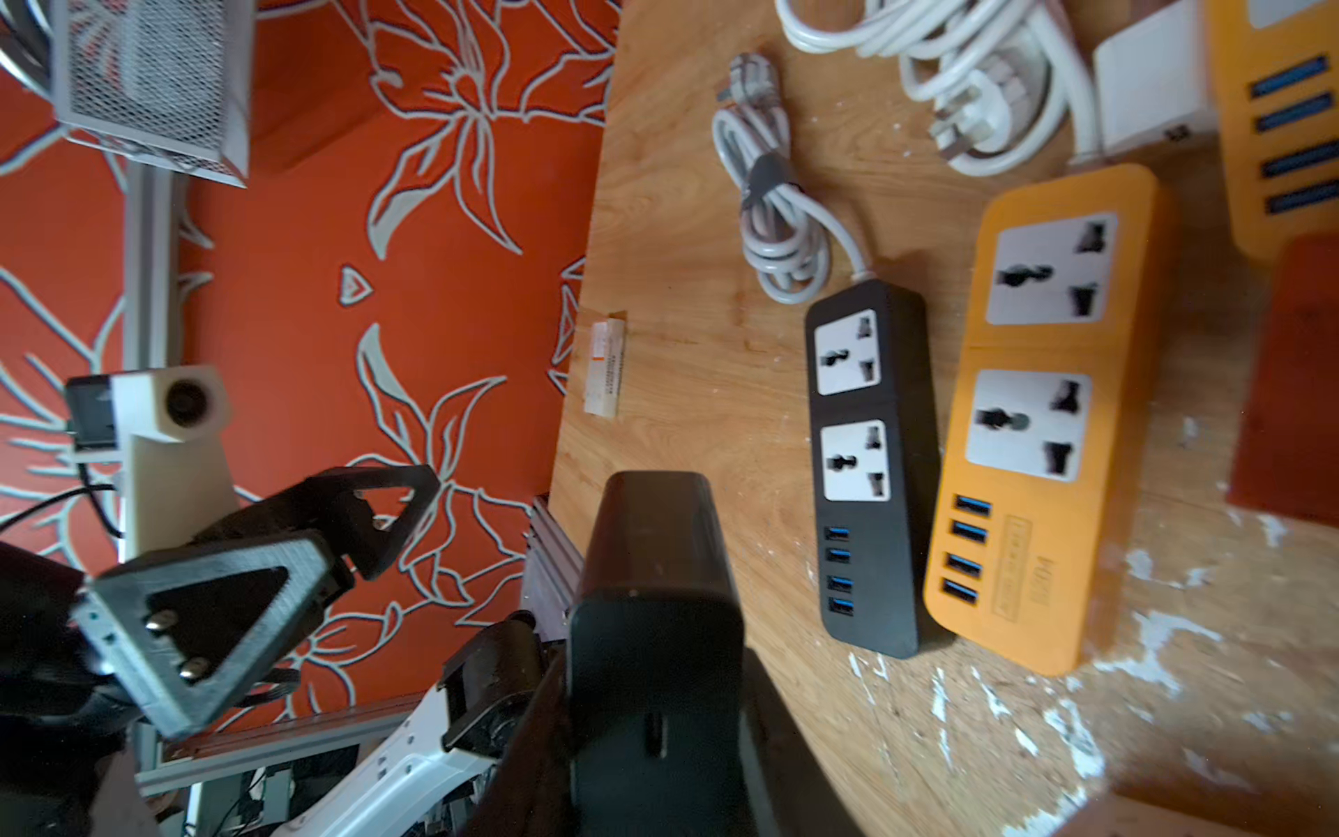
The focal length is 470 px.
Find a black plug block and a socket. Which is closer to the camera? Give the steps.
Black plug block: at (656, 579), depth ~ 7.2 cm
Socket: at (865, 464), depth ~ 21.8 cm
Depths: 7.2 < 21.8
Closer: black plug block
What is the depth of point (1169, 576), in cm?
15.5
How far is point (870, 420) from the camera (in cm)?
21.8
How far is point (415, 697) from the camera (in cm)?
68.7
